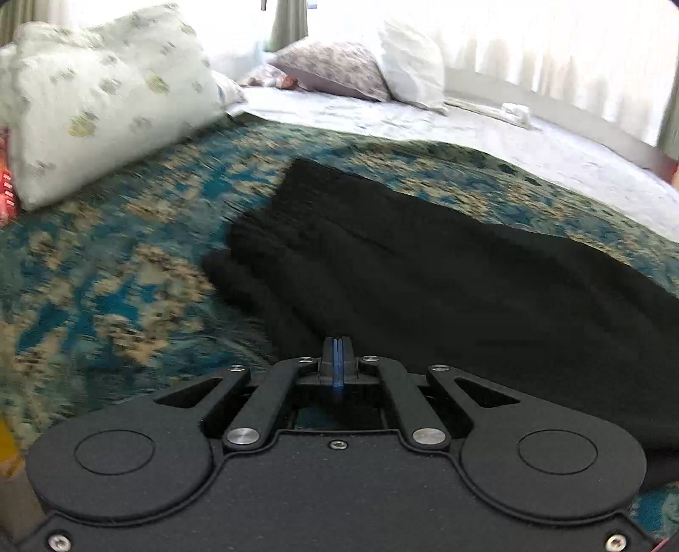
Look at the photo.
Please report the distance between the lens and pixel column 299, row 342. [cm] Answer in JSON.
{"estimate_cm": 18.0}
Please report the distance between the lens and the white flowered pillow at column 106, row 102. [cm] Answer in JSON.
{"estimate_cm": 32.4}
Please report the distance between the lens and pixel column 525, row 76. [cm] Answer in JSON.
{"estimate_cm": 112.6}
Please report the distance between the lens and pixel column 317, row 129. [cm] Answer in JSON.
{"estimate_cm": 56.9}
